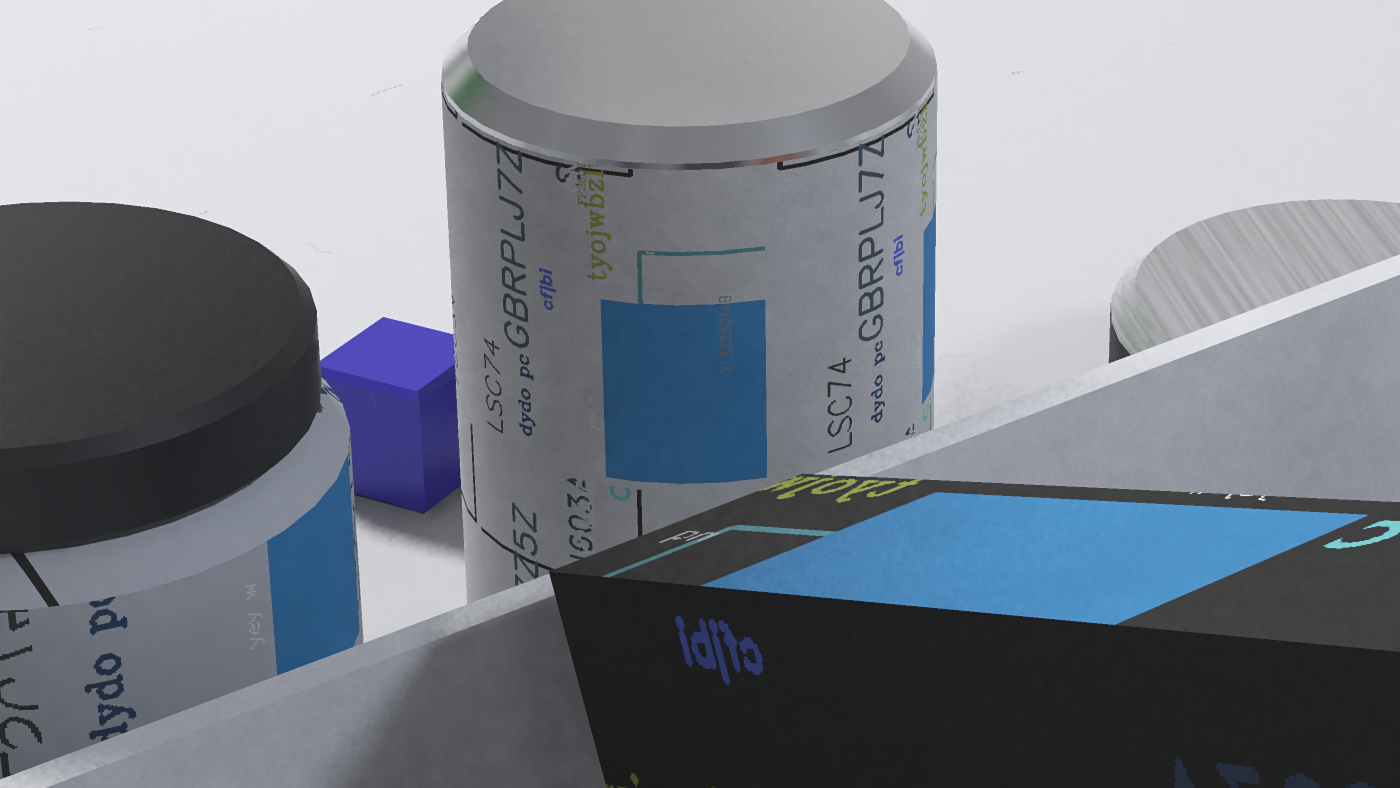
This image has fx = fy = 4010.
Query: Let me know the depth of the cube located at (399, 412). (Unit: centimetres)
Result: 68.7 cm
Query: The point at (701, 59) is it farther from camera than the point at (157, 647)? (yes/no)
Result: yes
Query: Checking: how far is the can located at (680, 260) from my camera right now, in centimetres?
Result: 57.2 cm
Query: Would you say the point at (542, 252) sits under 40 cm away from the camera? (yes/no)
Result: no
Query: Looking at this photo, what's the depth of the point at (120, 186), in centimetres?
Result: 82.2 cm
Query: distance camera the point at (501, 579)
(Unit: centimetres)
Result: 61.4 cm
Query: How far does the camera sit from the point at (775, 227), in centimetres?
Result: 57.2 cm
